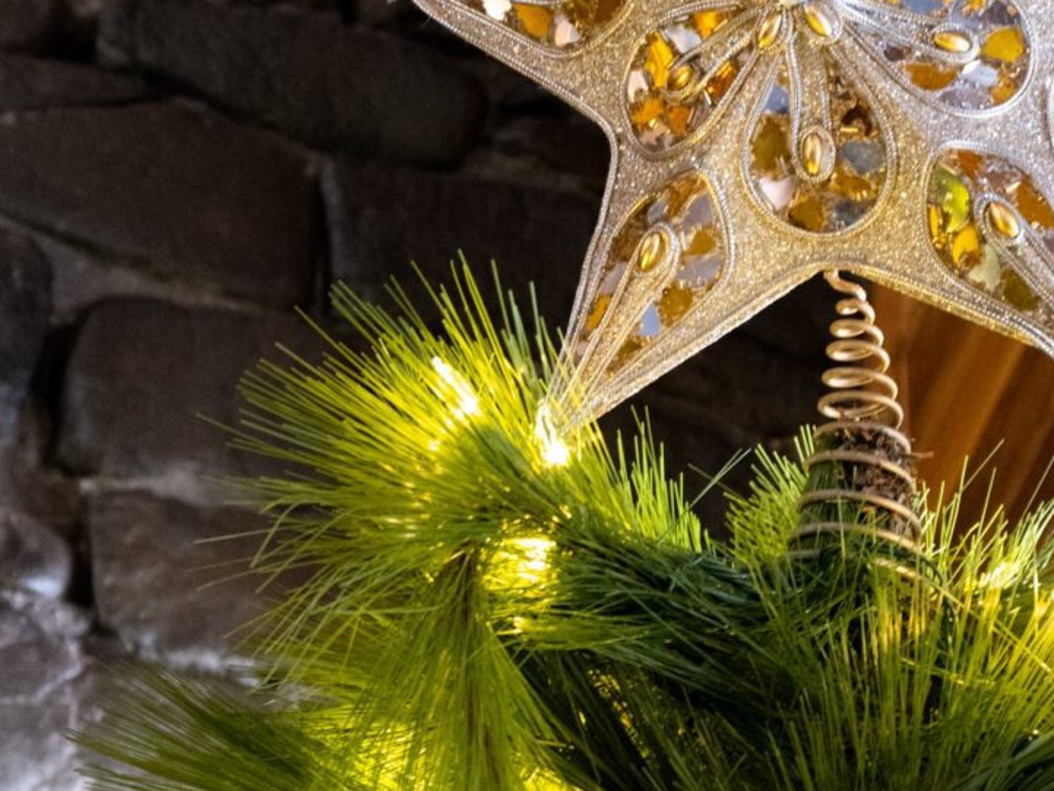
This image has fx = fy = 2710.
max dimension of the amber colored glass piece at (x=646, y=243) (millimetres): 59
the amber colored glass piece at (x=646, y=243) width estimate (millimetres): 31
